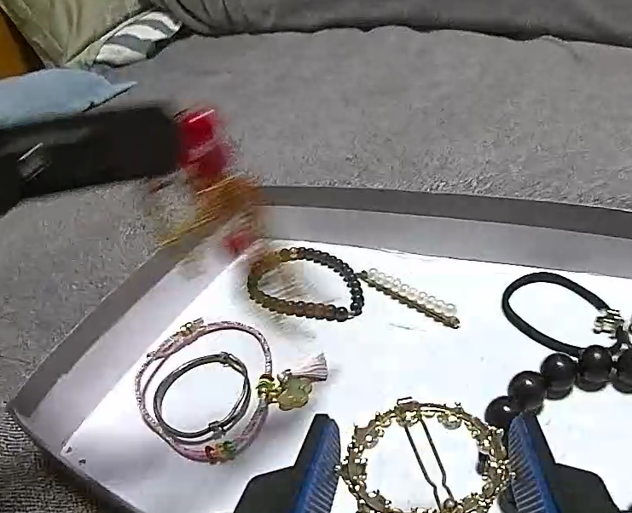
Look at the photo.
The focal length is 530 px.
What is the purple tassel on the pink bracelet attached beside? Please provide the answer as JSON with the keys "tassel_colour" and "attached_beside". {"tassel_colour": "pale pink, not purple", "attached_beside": "a greenish flower-shaped charm"}
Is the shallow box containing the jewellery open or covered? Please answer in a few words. Open at the top.
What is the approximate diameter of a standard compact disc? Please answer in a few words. About 12 centimetres.
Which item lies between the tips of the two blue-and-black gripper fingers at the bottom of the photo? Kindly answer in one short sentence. A round, gold-coloured ornamental hair clip lies between the gripper fingertips.
Estimate, in the real 3D scene, the distance from the pearl clip at (414, 294) to the point at (183, 295). Answer in cm. Answer in a sentence. I'd say 12.6 cm.
